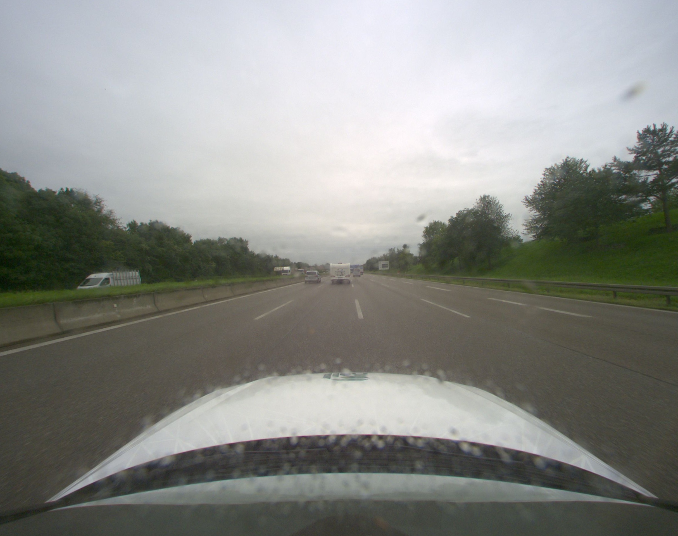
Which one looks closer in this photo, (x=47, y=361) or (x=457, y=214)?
(x=47, y=361)

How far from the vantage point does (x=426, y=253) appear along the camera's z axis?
6948 cm

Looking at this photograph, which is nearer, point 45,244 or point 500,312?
point 500,312

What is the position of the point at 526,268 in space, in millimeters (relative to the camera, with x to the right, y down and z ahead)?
(24724, 47, 35466)

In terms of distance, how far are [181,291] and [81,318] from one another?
4682 millimetres

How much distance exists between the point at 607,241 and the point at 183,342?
39203 millimetres

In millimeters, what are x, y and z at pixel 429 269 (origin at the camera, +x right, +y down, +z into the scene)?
(26382, 535, 78540)

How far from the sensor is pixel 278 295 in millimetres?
18069

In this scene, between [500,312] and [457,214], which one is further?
[457,214]

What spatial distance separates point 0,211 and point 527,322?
48.2 meters

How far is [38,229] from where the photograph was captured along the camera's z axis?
3273cm

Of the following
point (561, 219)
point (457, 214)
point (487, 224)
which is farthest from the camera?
point (457, 214)

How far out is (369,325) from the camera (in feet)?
24.8

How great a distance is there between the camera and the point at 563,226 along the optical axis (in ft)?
89.8

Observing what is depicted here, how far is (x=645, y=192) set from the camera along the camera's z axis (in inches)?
895

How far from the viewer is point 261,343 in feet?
19.0

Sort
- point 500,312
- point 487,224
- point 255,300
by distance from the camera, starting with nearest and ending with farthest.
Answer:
1. point 500,312
2. point 255,300
3. point 487,224

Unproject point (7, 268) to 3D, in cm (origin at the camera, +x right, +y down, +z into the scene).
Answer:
(-3584, 6, 2977)

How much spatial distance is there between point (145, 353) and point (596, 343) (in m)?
8.87

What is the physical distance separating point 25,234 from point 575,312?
160 ft

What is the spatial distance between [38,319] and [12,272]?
36.6 meters

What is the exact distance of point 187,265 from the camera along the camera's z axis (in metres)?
63.3

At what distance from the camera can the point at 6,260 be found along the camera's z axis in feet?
106
